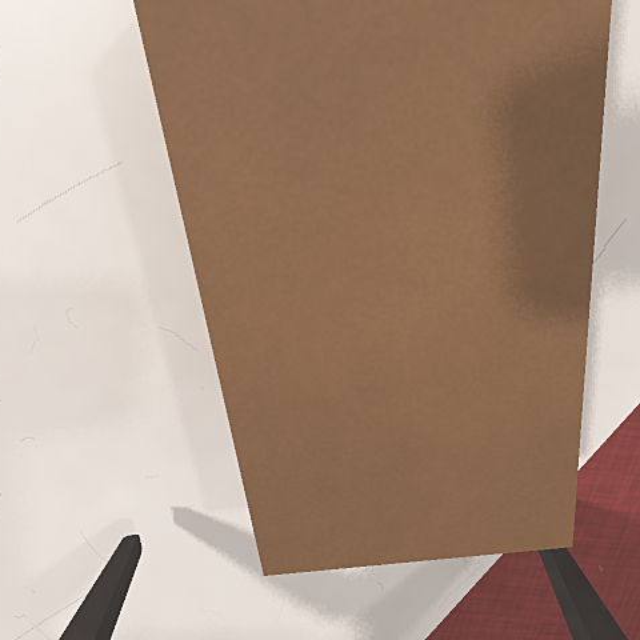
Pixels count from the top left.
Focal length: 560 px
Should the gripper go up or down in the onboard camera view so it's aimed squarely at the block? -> up
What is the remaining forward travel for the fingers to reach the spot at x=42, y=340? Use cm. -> 1.4
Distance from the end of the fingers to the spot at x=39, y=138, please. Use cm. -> 10.1
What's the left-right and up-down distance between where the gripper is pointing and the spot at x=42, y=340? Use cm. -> left 6.2, up 4.3
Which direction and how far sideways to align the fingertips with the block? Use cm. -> right 0.7
